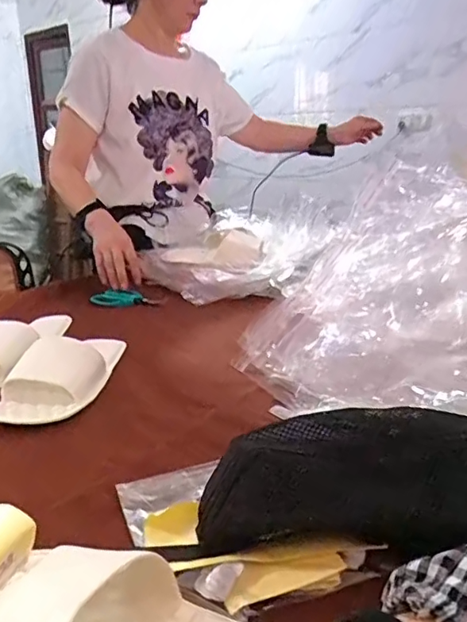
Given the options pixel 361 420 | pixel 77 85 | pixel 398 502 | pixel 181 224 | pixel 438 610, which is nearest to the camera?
pixel 438 610

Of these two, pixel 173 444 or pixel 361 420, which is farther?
pixel 173 444

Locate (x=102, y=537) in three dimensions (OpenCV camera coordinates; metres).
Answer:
(-0.103, 0.177, 0.418)

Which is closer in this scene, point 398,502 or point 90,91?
point 398,502

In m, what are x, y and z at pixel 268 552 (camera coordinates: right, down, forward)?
(0.024, 0.167, 0.371)

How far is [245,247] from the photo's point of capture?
1094 millimetres

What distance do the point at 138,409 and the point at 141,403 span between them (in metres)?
0.014

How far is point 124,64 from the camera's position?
1.090m

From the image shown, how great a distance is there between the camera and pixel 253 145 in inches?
58.09

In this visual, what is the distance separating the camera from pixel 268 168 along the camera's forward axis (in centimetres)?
285.4

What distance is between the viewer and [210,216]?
1329 mm

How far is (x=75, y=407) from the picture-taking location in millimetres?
585

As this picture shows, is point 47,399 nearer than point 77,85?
Yes

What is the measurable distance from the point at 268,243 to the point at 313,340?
0.615m

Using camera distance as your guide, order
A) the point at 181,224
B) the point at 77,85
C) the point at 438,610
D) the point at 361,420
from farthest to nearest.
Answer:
the point at 181,224
the point at 77,85
the point at 361,420
the point at 438,610

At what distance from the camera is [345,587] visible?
34.7 centimetres

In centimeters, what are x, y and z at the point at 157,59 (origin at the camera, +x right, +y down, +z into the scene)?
(-15.7, -52.1, 112.2)

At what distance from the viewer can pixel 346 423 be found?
0.459 metres

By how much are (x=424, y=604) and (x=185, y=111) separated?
1.119 meters

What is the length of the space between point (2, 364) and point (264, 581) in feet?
1.446

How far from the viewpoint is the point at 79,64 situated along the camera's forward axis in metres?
1.082

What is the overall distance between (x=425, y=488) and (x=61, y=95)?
3.451ft

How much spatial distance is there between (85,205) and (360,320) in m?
0.654
